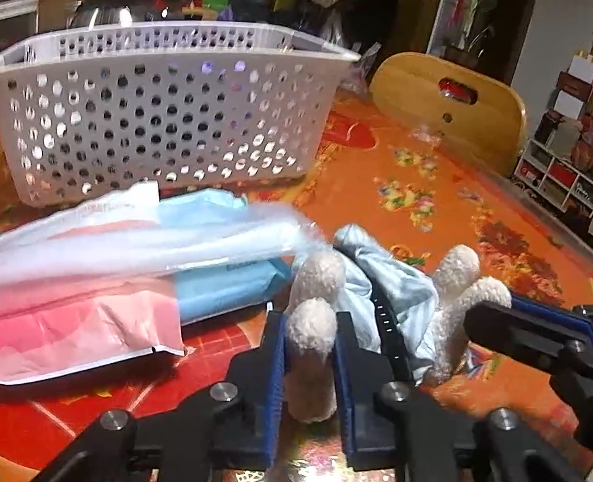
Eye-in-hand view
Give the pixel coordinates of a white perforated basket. (159, 116)
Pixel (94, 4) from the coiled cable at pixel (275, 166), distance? Not in frame
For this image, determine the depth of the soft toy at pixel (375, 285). 0.159 m
